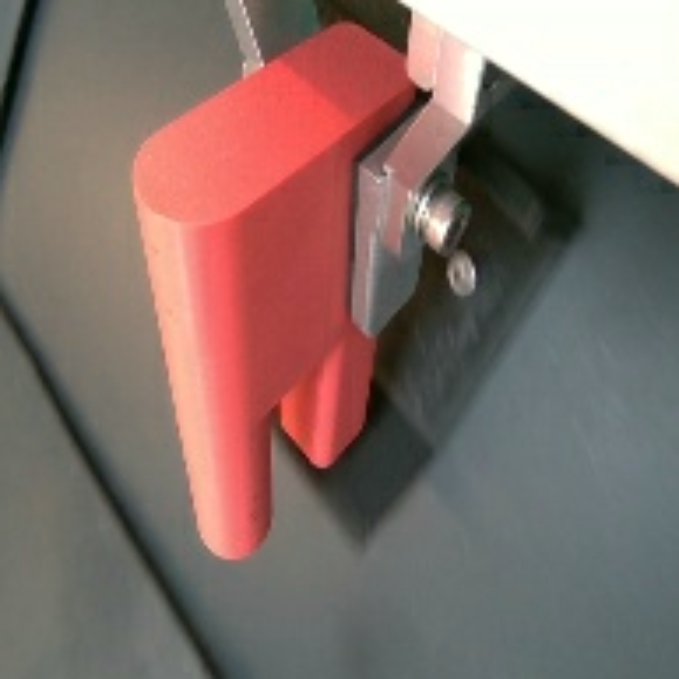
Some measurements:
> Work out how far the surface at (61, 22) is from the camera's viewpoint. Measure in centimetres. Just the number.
30.0
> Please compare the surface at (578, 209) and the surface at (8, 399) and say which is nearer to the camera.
surface at (578, 209)
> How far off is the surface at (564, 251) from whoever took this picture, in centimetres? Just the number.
18.5
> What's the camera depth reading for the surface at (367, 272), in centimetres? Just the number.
13.2
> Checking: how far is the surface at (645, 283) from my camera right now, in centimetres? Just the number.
17.6
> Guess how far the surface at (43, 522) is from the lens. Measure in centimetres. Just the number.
29.0
